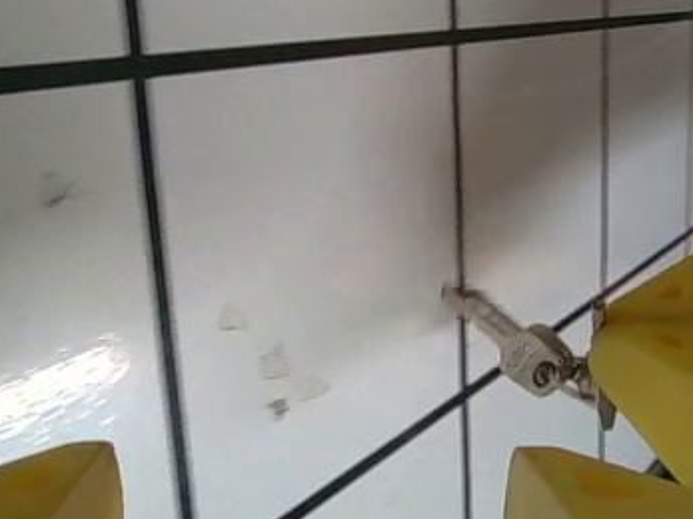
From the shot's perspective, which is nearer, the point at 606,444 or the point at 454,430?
the point at 454,430

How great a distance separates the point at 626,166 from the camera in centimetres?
30.7

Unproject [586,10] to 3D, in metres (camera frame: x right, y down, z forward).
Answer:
(0.080, -0.083, 0.262)

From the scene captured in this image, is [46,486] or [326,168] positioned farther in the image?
[326,168]

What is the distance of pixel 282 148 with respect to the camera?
159mm

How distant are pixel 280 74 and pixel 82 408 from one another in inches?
2.86

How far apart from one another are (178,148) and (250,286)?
0.033 m

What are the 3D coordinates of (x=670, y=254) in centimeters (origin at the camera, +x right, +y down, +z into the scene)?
(14.4, -0.3, 36.1)

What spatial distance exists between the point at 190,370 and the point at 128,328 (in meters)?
0.018

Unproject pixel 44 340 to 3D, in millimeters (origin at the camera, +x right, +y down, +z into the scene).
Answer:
(-48, 13, 123)

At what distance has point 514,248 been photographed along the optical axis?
0.243 m

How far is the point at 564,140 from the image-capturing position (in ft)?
0.856

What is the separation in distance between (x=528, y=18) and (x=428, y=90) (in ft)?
0.184

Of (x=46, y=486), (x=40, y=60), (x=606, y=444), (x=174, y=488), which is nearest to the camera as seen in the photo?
(x=46, y=486)

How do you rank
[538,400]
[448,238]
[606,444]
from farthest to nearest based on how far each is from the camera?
1. [606,444]
2. [538,400]
3. [448,238]

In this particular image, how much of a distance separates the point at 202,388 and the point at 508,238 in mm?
120

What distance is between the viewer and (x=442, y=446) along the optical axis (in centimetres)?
22.4

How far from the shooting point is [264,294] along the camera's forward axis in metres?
0.160

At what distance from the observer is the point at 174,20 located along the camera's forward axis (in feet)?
0.437

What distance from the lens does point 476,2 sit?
8.19 inches

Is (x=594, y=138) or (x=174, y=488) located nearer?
(x=174, y=488)

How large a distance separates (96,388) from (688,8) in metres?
0.310

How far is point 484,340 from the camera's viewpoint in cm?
23.5
